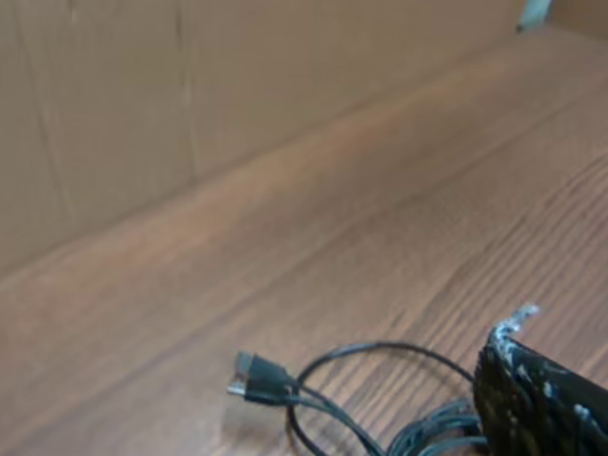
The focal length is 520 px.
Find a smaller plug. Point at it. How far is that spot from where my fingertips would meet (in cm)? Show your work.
Where the fingertips would meet: at (222, 355), depth ≈ 9.5 cm
Smaller plug: at (263, 384), depth ≈ 37.4 cm
Ahead = object depth - fingertip depth = 37.4 - 9.5 = 27.9 cm
Right of the fingertips ≈ 2.7 cm
Down from the fingertips ≈ 11.9 cm
Straight-line distance = sqrt(ahead^2 + right^2 + down^2) = sqrt(27.9^2 + 2.7^2 + 11.9^2) = 30.5 cm
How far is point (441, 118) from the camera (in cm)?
69.1
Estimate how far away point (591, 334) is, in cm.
42.7
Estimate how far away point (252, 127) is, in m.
0.61
